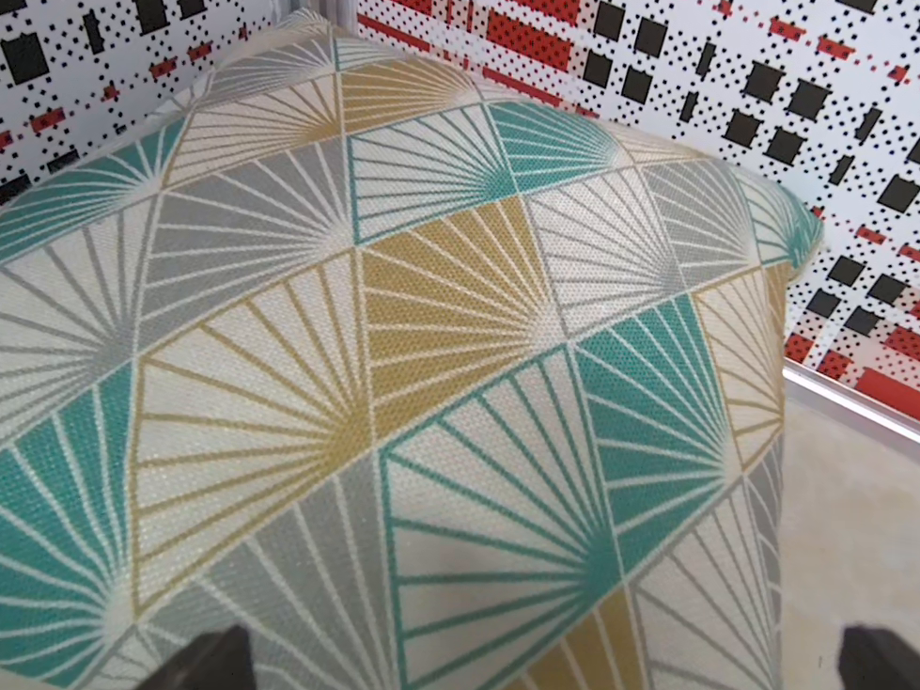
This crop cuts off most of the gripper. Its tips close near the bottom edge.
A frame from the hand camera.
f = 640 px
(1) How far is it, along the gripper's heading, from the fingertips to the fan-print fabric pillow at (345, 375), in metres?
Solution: 0.105 metres
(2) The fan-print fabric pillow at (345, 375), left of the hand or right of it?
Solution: left
